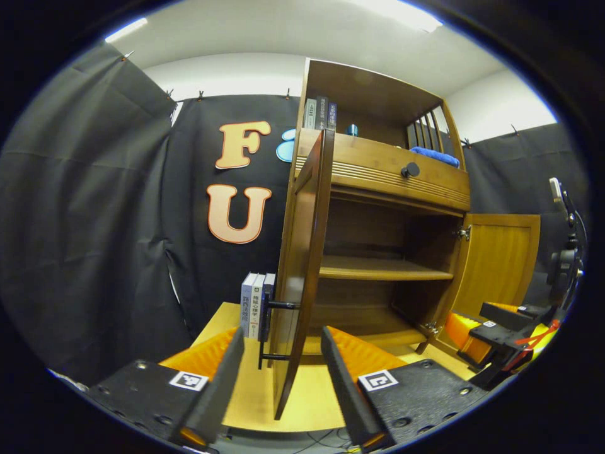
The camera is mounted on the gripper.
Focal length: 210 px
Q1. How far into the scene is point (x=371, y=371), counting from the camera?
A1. 73 mm.

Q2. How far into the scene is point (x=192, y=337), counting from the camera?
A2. 947 mm.

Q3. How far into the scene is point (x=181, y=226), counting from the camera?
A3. 887 mm.

